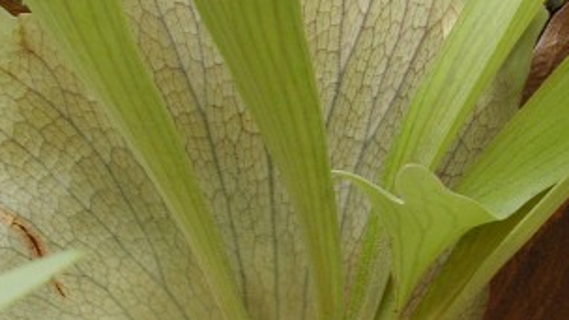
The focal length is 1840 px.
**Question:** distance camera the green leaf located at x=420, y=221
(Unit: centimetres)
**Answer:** Roughly 67.9 centimetres

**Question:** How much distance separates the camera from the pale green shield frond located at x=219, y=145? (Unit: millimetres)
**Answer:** Roughly 772 millimetres

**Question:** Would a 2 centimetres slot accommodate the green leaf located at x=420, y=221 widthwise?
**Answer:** No

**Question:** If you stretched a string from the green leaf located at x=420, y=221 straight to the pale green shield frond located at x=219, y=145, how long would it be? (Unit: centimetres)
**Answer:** Roughly 12.5 centimetres

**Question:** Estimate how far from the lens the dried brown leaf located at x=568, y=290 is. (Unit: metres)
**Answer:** Roughly 0.813 metres

